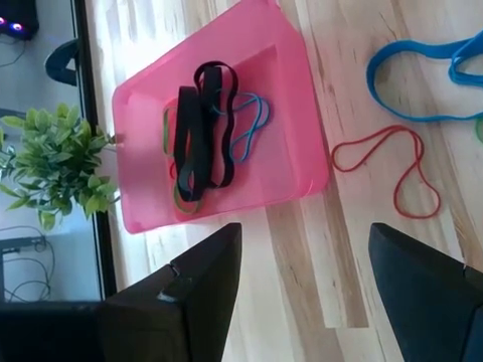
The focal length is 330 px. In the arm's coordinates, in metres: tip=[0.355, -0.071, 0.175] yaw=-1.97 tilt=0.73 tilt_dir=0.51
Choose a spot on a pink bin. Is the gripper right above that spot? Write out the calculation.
Pink bin: at (251, 39)
Going straight down, the gripper lands at: (430, 222)
Error right in the picture ≈ -0.161 m
Error up in the picture ≈ 0.187 m
Picture right, in the arm's axes = (cos(yaw), sin(yaw)) = (cos(-1.97), sin(-1.97)) = (-0.389, -0.921)
Picture up, in the arm's axes = (-sin(yaw), cos(yaw)) = (0.921, -0.389)
Move = error right × picture right + error up × picture up = -0.161 × (-0.389, -0.921) + 0.187 × (0.921, -0.389) = (0.235, 0.076) m
New position = tip + move = (0.355, -0.071) + (0.235, 0.076) = (0.590, 0.005) m
Length of the move = √(0.235² + 0.076²) = 0.247 m
Lined up (within 0.02 m)? 0.247 ≥ 0.02, so no
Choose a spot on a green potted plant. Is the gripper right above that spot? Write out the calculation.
Green potted plant: at (49, 169)
Going straight down, the gripper lands at: (430, 222)
Error right in the picture ≈ -0.391 m
Error up in the picture ≈ 0.058 m
Picture right, in the arm's axes = (cos(yaw), sin(yaw)) = (cos(-1.97), sin(-1.97)) = (-0.389, -0.921)
Picture up, in the arm's axes = (-sin(yaw), cos(yaw)) = (0.921, -0.389)
Move = error right × picture right + error up × picture up = -0.391 × (-0.389, -0.921) + 0.058 × (0.921, -0.389) = (0.206, 0.338) m
New position = tip + move = (0.355, -0.071) + (0.206, 0.338) = (0.561, 0.267) m
Length of the move = √(0.206² + 0.338²) = 0.396 m
Lined up (within 0.02 m)? 0.396 ≥ 0.02, so no
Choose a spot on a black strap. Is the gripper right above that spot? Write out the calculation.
Black strap: at (198, 100)
Going straight down, the gripper lands at: (430, 222)
Error right in the picture ≈ -0.238 m
Error up in the picture ≈ 0.136 m
Picture right, in the arm's axes = (cos(yaw), sin(yaw)) = (cos(-1.97), sin(-1.97)) = (-0.389, -0.921)
Picture up, in the arm's axes = (-sin(yaw), cos(yaw)) = (0.921, -0.389)
Move = error right × picture right + error up × picture up = -0.238 × (-0.389, -0.921) + 0.136 × (0.921, -0.389) = (0.218, 0.166) m
New position = tip + move = (0.355, -0.071) + (0.218, 0.166) = (0.573, 0.095) m
Length of the move = √(0.218² + 0.166²) = 0.274 m
Lined up (within 0.02 m)? 0.274 ≥ 0.02, so no
